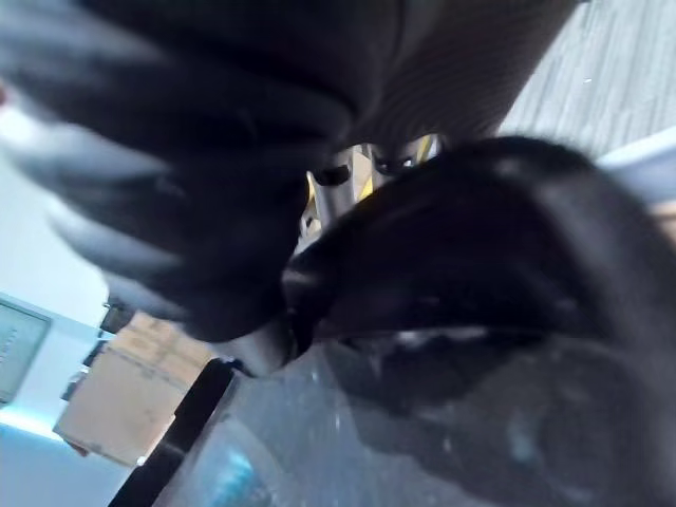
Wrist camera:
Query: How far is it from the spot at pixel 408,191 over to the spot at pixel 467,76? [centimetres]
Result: approx 3.3 cm
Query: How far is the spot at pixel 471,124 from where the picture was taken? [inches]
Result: It's 3.7 in away.
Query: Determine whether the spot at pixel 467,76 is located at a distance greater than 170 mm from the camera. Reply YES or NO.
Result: NO
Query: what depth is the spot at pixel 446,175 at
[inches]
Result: Estimated at 3.8 in.
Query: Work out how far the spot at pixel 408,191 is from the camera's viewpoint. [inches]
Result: The depth is 4.0 in.
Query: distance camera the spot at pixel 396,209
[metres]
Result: I'd say 0.105 m.
